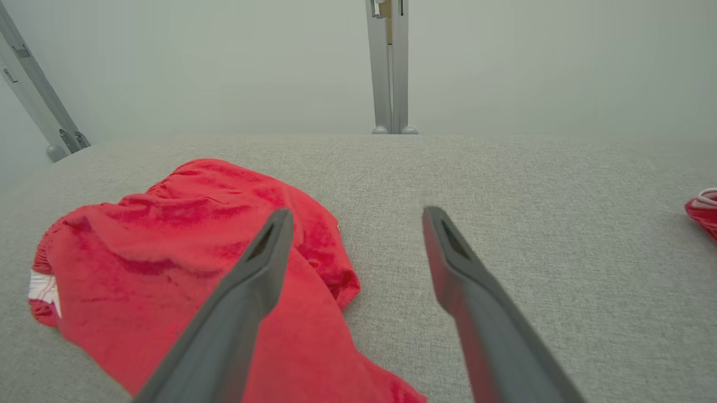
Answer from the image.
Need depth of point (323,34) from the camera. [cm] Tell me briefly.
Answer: Point (323,34) lies at roughly 65.3 centimeters from the camera.
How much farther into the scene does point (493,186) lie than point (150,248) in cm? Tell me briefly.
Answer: From the viewpoint, point (493,186) is farther than point (150,248) by approximately 11.6 centimeters.
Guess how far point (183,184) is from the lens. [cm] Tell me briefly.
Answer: The depth of point (183,184) is 28.2 centimeters.
